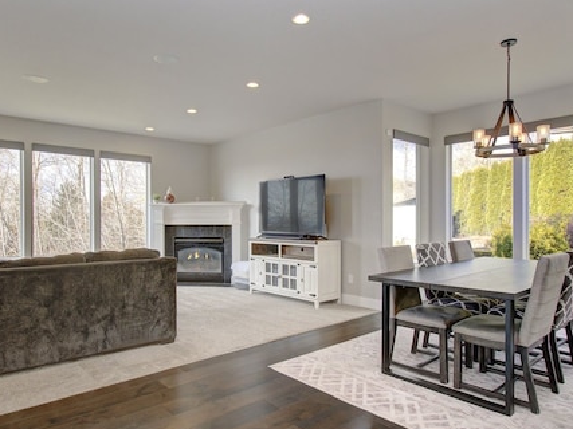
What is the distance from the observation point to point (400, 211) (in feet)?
18.8

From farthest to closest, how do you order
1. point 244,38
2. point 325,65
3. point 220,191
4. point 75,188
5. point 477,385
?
point 220,191
point 75,188
point 325,65
point 244,38
point 477,385

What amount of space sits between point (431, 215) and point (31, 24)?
5215 mm

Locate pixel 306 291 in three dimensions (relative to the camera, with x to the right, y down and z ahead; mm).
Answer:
(277, 1055, 5566)

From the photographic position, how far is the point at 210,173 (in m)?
8.50

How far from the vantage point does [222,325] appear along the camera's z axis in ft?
14.9

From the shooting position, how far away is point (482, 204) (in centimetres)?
558

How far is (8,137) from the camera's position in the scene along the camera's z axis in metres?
6.12

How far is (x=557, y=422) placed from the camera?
7.74 feet

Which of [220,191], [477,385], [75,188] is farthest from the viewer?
[220,191]

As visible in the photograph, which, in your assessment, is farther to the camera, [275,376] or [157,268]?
[157,268]

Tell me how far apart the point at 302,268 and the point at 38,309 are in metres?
3.26

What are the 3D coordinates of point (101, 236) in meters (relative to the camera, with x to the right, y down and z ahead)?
(-3.19, 0.38, 7.00)

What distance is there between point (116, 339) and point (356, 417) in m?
2.21

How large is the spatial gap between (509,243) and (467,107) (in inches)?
76.4

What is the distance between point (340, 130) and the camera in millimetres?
5780

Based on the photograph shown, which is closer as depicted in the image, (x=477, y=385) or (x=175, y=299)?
(x=477, y=385)

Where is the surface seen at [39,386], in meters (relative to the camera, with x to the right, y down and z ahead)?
(-1.76, 1.23, 2.91)

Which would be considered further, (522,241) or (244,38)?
(522,241)

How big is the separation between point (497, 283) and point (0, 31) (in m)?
4.29

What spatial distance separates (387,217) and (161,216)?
14.0 ft

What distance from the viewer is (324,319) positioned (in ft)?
15.7

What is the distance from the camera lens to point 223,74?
172 inches
